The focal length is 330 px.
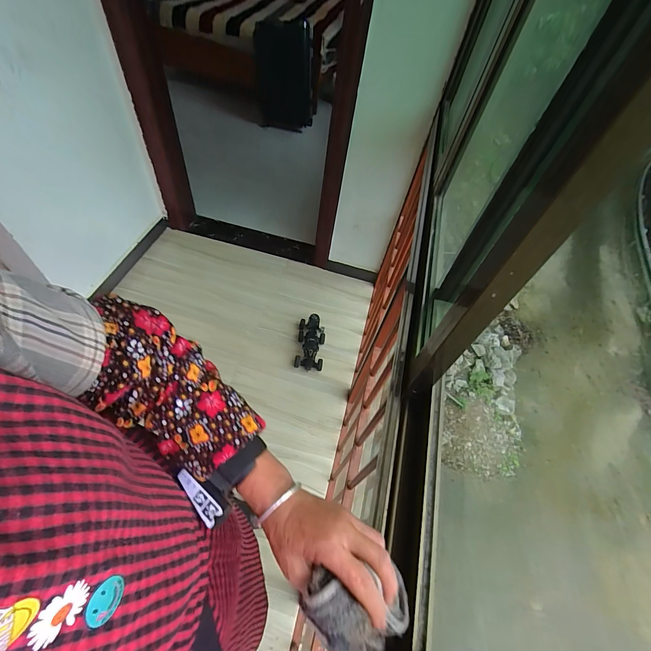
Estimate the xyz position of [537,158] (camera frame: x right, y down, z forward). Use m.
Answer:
(0.931, -0.734, 1.554)

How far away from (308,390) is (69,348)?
133.0 centimetres

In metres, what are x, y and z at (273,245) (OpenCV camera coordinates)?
(-0.327, -0.482, 2.030)

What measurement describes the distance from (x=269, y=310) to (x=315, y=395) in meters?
0.528

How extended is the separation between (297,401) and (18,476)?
4.490 feet

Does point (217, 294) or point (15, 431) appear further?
point (217, 294)

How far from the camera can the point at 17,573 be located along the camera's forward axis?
0.116 metres

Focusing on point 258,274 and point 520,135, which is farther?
point 258,274

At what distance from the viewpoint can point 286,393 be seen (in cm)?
149.1

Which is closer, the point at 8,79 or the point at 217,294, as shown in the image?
the point at 8,79

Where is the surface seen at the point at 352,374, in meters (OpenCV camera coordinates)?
(0.124, 0.242, 1.592)

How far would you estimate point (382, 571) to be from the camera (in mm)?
289

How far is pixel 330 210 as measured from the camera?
65.87 inches

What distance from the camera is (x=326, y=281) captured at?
1.958m

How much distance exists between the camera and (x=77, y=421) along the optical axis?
7.36 inches

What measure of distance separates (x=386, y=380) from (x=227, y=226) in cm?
160.1

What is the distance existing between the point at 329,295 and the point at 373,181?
0.631 m

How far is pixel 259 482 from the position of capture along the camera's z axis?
316mm

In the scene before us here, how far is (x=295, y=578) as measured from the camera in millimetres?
283

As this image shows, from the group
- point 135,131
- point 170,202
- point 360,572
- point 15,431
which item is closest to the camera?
point 15,431

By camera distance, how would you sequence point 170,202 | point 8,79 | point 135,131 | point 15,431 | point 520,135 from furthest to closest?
1. point 170,202
2. point 135,131
3. point 520,135
4. point 8,79
5. point 15,431

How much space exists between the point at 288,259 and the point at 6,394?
1.876 m

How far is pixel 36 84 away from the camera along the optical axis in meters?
1.063
